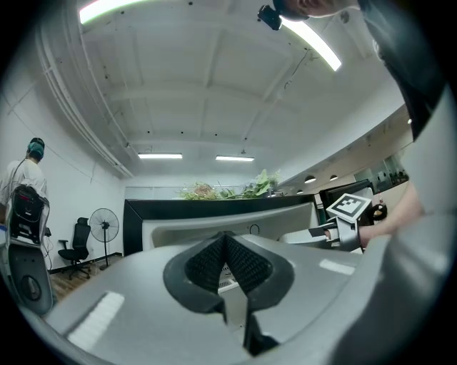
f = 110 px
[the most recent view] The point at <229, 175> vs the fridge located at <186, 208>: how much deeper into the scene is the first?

I'd say 15.8 feet.

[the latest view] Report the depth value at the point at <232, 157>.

It's about 10.9 feet away.

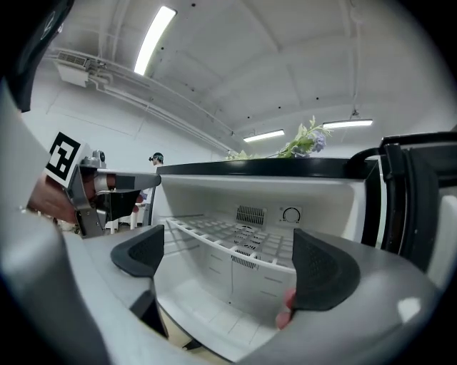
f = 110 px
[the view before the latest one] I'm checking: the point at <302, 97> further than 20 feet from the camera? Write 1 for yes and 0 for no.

0

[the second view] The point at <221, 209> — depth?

About 1.3 feet.

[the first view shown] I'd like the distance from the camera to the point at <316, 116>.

That's 8.3 feet.

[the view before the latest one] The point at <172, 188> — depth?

Close to 12.6 feet.

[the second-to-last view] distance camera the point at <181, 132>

About 10.5 feet.

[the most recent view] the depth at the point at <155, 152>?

The depth is 8.4 feet.

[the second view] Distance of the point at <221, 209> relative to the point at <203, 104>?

Roughly 12.5 feet.

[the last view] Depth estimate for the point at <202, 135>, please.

That's 10.6 feet.

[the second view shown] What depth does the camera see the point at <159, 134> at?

The depth is 8.6 feet.

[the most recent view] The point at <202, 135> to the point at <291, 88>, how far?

approx 9.5 feet

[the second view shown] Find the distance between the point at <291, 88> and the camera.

The camera is 6.7 feet from the point at <291, 88>.

